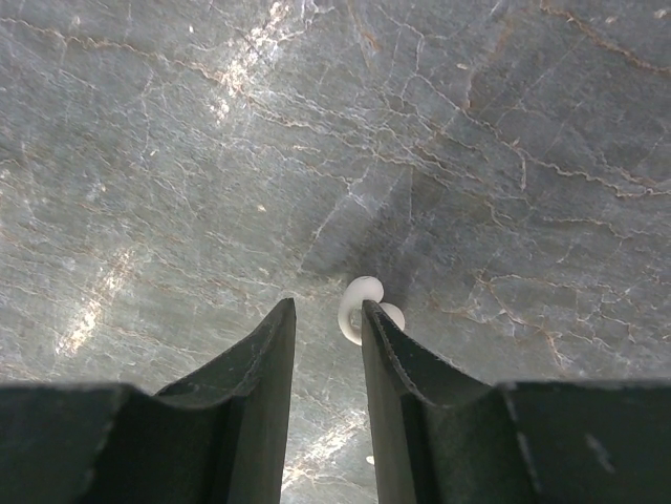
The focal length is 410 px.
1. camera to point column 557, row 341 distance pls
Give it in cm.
Approx. 16.0 cm
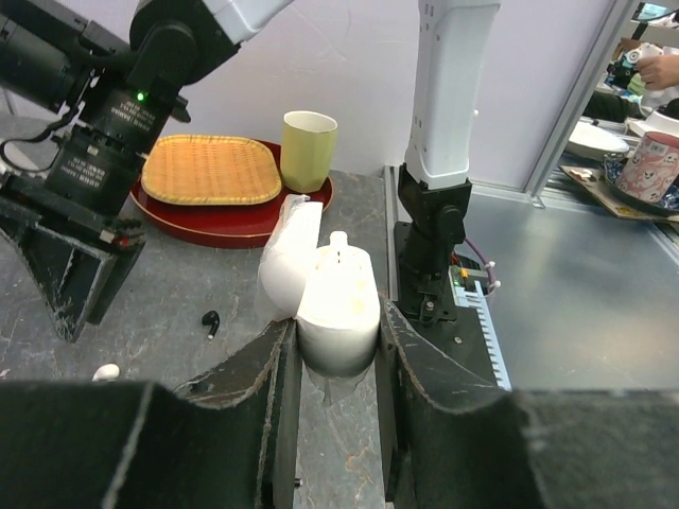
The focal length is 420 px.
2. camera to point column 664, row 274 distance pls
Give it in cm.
Approx. 67.1 cm
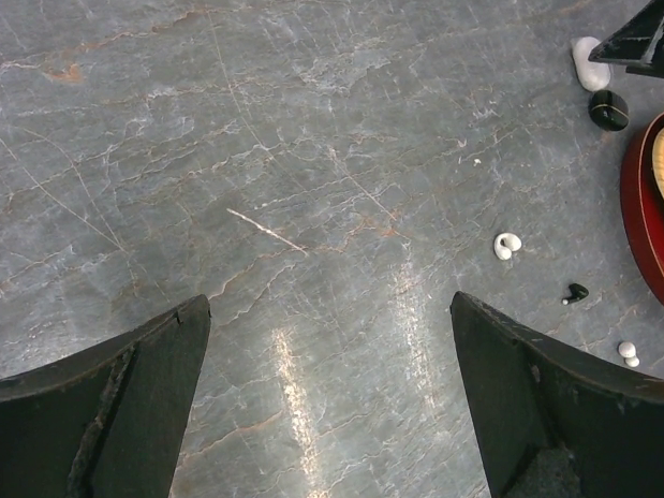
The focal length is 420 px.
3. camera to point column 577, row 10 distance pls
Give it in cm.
Approx. 54.5 cm
